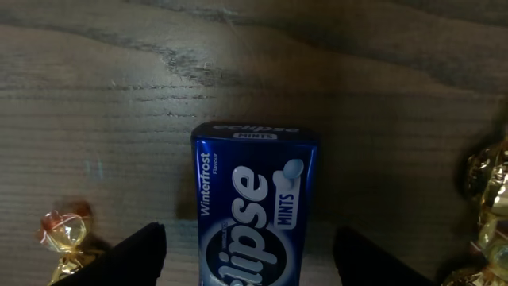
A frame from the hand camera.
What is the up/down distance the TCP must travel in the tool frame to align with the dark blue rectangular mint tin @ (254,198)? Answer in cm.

Up 2.5 centimeters.

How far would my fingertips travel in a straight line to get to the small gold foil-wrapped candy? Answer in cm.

7.5 centimeters.

